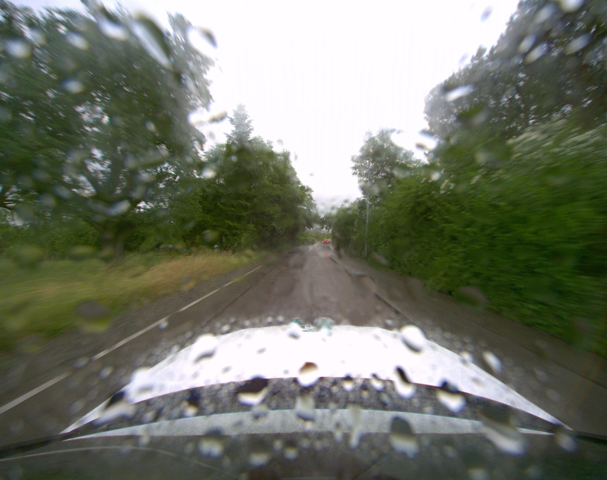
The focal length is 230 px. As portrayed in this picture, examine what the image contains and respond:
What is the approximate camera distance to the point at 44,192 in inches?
251

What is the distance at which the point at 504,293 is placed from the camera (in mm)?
4054

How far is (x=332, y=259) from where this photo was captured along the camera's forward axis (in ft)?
57.1

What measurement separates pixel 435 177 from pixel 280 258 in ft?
46.5

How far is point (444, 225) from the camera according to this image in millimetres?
5702

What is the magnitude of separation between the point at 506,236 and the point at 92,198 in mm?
11062

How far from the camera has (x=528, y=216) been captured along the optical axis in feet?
12.1

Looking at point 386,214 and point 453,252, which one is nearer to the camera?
point 453,252

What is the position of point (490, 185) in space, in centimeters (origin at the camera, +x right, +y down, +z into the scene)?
(370, -107, 461)

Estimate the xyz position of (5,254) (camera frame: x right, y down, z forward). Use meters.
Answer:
(-28.08, 1.47, 21.07)

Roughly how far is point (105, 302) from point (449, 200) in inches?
330

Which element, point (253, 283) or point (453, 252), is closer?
point (453, 252)

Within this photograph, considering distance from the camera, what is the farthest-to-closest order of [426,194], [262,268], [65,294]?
[262,268], [426,194], [65,294]

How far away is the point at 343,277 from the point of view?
368 inches

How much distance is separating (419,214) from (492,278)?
348cm

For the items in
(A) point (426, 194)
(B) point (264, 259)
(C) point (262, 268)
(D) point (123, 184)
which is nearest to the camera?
(A) point (426, 194)

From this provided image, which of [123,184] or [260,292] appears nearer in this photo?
[260,292]

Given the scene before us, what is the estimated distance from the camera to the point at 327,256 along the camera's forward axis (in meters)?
21.8

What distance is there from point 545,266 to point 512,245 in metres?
0.59

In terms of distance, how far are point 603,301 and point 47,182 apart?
40.7ft

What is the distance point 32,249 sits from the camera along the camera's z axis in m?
42.8

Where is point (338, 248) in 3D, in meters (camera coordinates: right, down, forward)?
(3.66, 1.12, 27.04)

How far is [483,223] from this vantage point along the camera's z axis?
4483 mm
